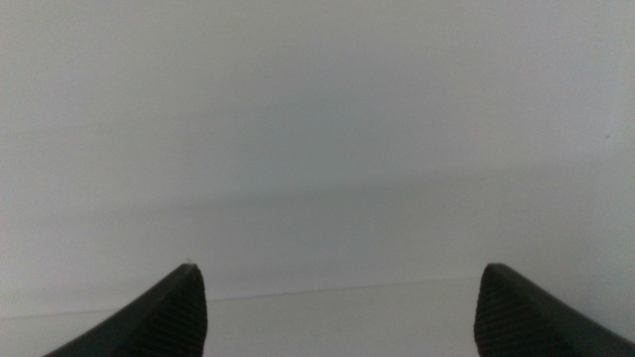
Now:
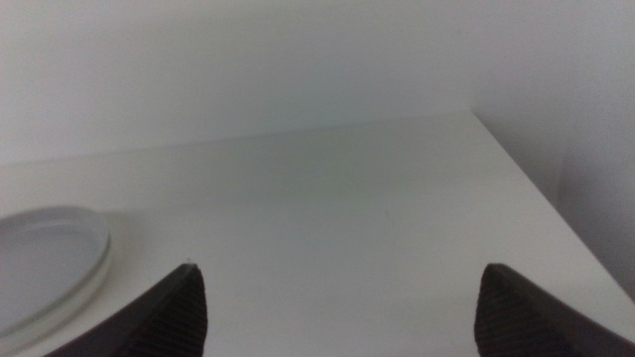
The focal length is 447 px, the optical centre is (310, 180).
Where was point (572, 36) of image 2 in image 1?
[593, 218]
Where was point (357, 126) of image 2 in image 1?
[388, 286]
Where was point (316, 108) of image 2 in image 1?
[349, 271]
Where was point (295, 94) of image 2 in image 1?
[330, 259]
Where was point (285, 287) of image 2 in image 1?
out of view
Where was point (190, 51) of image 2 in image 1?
[237, 224]
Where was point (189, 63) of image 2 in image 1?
[235, 234]
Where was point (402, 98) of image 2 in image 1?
[431, 265]
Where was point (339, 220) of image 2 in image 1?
out of view
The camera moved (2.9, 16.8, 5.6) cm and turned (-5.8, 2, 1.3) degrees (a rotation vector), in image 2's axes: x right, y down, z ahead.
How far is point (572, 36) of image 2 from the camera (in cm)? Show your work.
Same point in image 1: (593, 218)
Lens distortion: small
With the camera's turn undone = (593, 218) rotated by (5.8, -2, -1.3) degrees = (571, 166)
Parallax in y = 166 − 36 = 130 px
Pixels from centre = 166 − 180 = -14 px
Depth = (focal length × move down − pixels from centre × move ahead) / parallax = (447 × 16.8 − (-14) × 5.6) / 130 = (7509.6 − (-78.4)) / 130 = 7588 / 130 = 58.4 cm
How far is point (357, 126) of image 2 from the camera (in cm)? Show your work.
Same point in image 1: (388, 286)
Lens distortion: small
With the camera's turn undone = (388, 286) rotated by (5.8, -2, -1.3) degrees = (373, 237)
Parallax in y = 237 − 126 = 111 px
Pixels from centre = 237 − 180 = 57 px
Depth = (focal length × move down − pixels from centre × move ahead) / parallax = (447 × 16.8 − 57 × 5.6) / 111 = (7509.6 − 319.2) / 111 = 7190.4 / 111 = 64.8 cm
